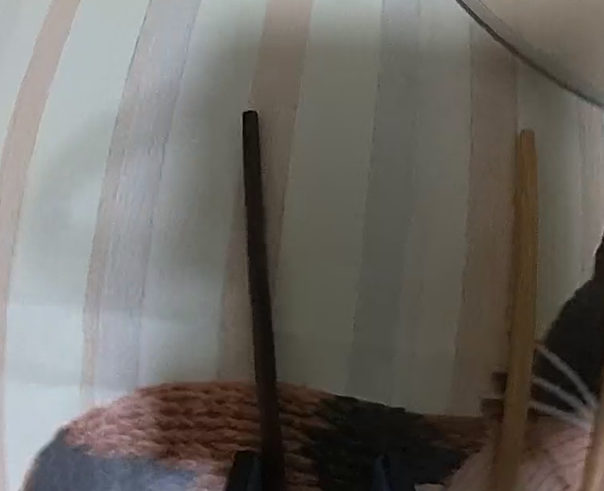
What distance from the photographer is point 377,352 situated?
125 mm

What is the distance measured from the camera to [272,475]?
0.119m

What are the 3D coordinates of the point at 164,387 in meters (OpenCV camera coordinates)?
(-0.037, 0.037, 0.122)

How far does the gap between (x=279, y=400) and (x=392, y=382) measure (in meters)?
0.031

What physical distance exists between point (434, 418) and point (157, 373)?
0.077 metres

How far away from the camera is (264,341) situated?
12.3 centimetres

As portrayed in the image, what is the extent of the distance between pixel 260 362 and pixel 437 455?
5.6 cm

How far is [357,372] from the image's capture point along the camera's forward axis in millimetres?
125

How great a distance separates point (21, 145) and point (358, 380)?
0.120m

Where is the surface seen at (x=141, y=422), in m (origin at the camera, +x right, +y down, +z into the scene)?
(-0.045, 0.047, 0.122)

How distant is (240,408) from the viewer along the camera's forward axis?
12.2 cm

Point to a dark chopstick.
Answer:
(263,307)

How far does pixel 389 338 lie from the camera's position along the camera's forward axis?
126 millimetres

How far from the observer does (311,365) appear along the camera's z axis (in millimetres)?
125

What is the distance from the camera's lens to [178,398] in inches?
4.80
